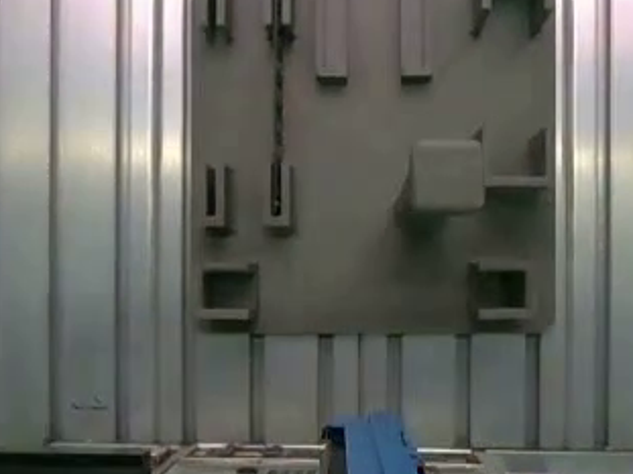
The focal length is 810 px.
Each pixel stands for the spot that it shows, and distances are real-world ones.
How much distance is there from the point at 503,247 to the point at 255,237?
0.463ft

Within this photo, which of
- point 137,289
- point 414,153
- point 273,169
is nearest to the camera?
point 414,153

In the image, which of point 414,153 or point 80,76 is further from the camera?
point 80,76

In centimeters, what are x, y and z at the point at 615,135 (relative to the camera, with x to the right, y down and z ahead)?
(17.2, -5.8, 46.5)

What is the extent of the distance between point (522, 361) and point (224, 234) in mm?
184

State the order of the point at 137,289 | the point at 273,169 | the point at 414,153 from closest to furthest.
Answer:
1. the point at 414,153
2. the point at 273,169
3. the point at 137,289

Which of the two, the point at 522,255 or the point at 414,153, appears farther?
the point at 522,255

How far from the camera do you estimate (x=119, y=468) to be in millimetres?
328

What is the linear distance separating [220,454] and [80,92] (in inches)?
8.98

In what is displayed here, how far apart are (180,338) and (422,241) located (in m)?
0.151

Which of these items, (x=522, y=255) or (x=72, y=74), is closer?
(x=522, y=255)

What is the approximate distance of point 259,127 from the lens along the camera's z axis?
1.536ft

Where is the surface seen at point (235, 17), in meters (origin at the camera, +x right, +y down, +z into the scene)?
(-0.046, -0.125, 0.474)

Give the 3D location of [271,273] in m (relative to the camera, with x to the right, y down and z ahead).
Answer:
(-0.025, 0.022, 0.463)

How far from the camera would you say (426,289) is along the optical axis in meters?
0.459

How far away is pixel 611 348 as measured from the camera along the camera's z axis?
17.87 inches

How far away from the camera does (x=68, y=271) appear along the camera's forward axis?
479 millimetres

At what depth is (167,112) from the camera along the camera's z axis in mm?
481

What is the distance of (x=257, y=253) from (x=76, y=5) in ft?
0.603

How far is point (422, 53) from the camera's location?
0.456 m

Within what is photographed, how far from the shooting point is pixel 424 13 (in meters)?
0.458

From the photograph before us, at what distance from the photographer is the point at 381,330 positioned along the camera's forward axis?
0.459 m

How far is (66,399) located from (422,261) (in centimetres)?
22.4
